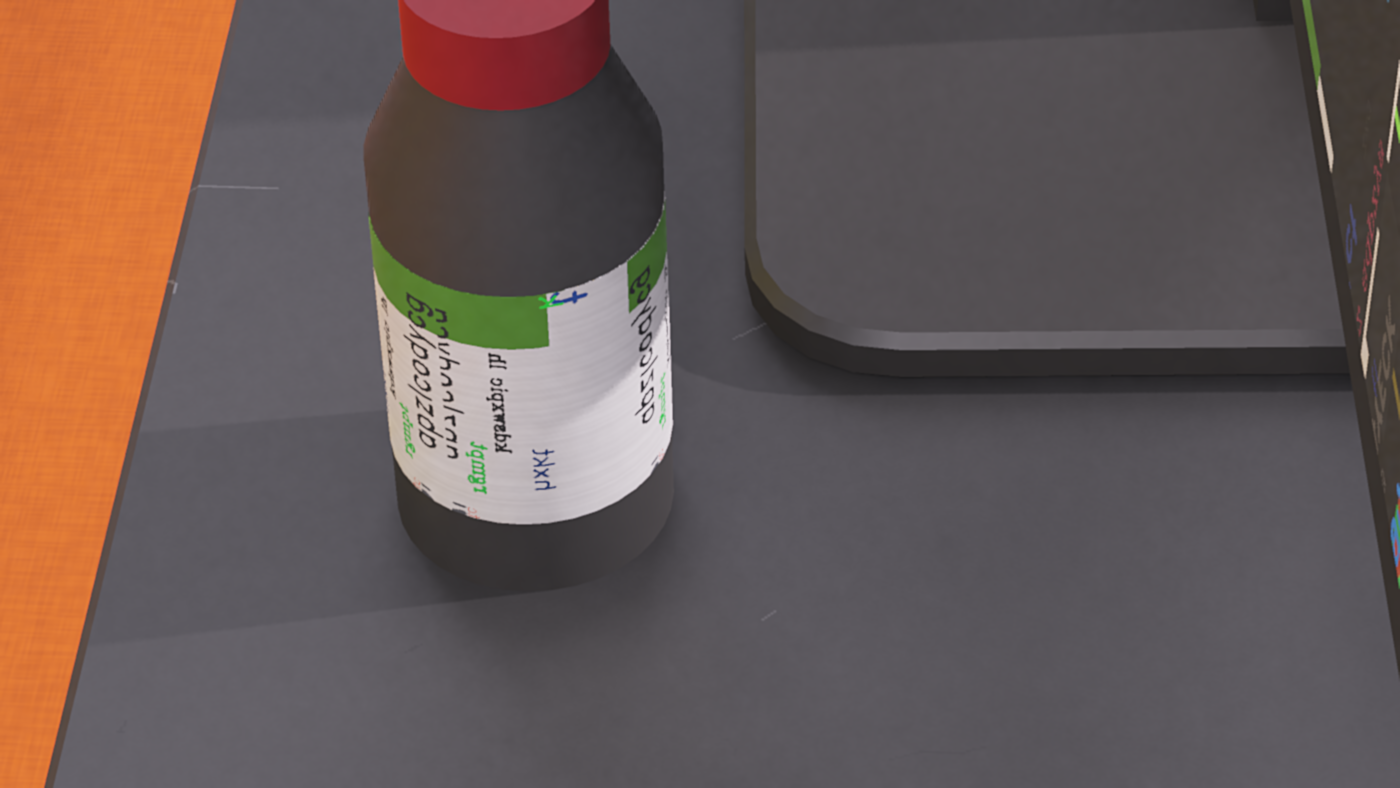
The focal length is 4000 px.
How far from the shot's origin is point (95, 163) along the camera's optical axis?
1.841 meters

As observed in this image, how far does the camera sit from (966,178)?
0.678 meters

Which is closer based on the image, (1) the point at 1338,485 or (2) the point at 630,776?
(2) the point at 630,776

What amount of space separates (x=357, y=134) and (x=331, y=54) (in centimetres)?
2.3

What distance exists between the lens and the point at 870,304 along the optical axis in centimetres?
65.5

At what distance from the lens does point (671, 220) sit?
687 millimetres

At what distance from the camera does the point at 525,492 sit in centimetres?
60.8

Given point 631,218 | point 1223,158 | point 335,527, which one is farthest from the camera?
point 1223,158

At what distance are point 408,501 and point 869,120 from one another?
0.385ft

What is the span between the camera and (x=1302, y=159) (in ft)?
2.231

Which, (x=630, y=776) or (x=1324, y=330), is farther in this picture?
(x=1324, y=330)

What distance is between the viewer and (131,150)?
6.061 feet

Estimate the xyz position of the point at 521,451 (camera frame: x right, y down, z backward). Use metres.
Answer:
(-0.027, 0.009, -0.602)

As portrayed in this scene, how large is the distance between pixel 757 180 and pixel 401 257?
0.356 feet

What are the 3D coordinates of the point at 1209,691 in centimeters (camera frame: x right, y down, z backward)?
(7.7, 4.5, -60.6)

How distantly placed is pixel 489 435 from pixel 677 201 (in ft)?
0.333

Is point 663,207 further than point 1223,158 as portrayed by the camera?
No

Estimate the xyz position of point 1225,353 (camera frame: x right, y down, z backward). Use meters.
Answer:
(0.085, -0.007, -0.650)

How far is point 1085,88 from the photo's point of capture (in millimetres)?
695

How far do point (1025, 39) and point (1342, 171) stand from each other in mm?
177

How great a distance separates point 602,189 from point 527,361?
3.0 centimetres

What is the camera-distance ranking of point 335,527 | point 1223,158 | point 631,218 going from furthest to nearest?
point 1223,158 > point 335,527 > point 631,218

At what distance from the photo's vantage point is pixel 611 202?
0.577m
